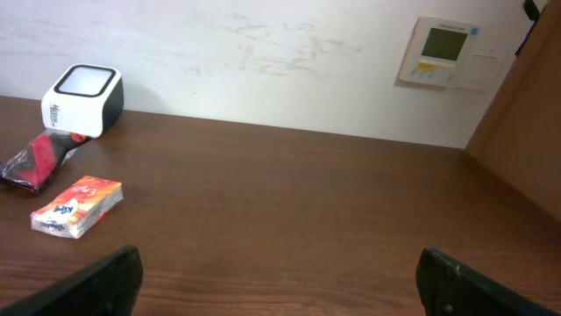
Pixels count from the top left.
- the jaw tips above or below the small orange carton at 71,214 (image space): below
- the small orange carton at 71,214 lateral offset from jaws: left: 21.0 cm
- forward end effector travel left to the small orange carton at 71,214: 16.2 cm
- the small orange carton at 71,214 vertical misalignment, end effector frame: down: 10.0 cm
